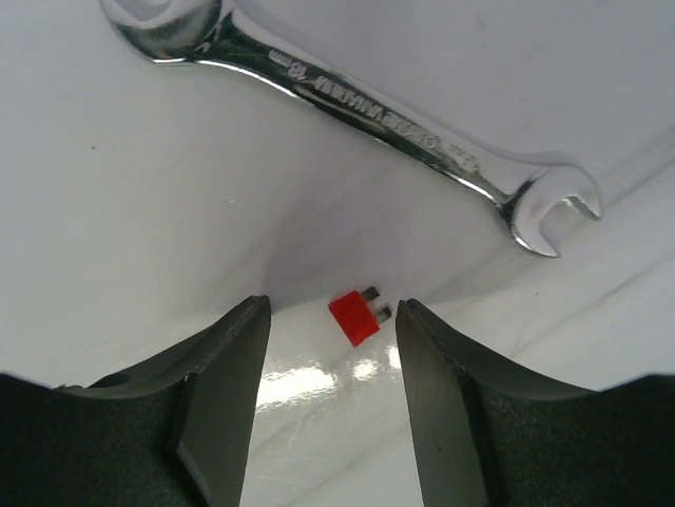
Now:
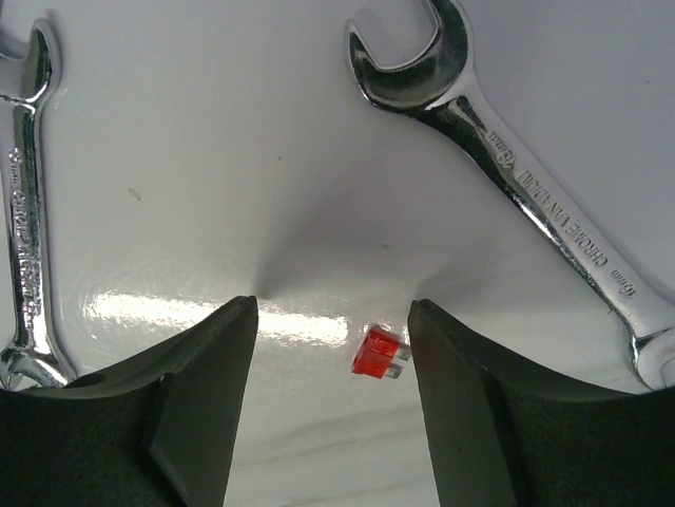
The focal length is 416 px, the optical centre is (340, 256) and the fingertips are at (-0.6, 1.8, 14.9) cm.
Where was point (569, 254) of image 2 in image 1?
[401, 144]
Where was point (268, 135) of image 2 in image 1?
[69, 125]
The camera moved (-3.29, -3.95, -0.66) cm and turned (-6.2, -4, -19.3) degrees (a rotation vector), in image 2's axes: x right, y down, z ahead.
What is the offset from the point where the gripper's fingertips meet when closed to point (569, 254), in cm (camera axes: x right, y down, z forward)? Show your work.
In image 1: (401, 144)
Lens distortion: small
Without the rotation = (401, 144) rotated by (6.2, 4, 19.3) degrees = (476, 126)
Shift in y = 126 - 254 = -128 px
Pixels from centre = 126 - 256 = -130 px
Depth = (focal length × move down - pixels from centre × move ahead) / shift = (416 × (-3.95) - (-130) × (-0.66)) / (-128) = (-1643.2 - 85.8) / (-128) = -1729 / (-128) = 13.5 cm
Right of the camera = (x - centre x) × depth / focal length = (569 - 340) × 13.5 / 416 = 7.4 cm
Down from the camera = (y - centre y) × depth / focal length = (254 - 256) × 13.5 / 416 = -0.1 cm
Offset = (right, down, depth) - fingertips = (7.4, -0.1, 13.5) - (-0.6, 1.8, 14.9) = (8.0, -1.9, -1.4) cm
Between the fingers? no
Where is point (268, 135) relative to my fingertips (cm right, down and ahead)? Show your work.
In image 1: (69, 125)
Lens distortion: small
Without the rotation = (69, 125) rotated by (6.2, 4, 19.3) degrees = (161, 0)
Shift in y = 0 - 135 = -135 px
Pixels from centre = 0 - 256 = -256 px
Depth = (focal length × move down - pixels from centre × move ahead) / shift = (416 × (-3.95) - (-256) × (-0.66)) / (-135) = (-1643.2 - 168.96) / (-135) = -1812.16 / (-135) = 13.4 cm
Right of the camera = (x - centre x) × depth / focal length = (268 - 340) × 13.4 / 416 = -2.3 cm
Down from the camera = (y - centre y) × depth / focal length = (135 - 256) × 13.4 / 416 = -3.9 cm
Offset = (right, down, depth) - fingertips = (-2.3, -3.9, 13.4) - (-0.6, 1.8, 14.9) = (-1.7, -5.7, -1.5) cm
Between the fingers? no
